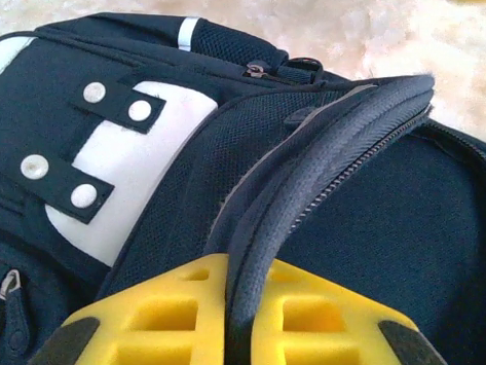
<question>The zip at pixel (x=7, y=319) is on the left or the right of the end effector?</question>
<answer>left</answer>
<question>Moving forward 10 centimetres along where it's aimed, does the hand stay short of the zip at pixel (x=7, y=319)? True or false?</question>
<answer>false</answer>
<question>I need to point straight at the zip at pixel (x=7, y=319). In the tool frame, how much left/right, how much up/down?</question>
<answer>left 10.9 centimetres, down 9.2 centimetres</answer>
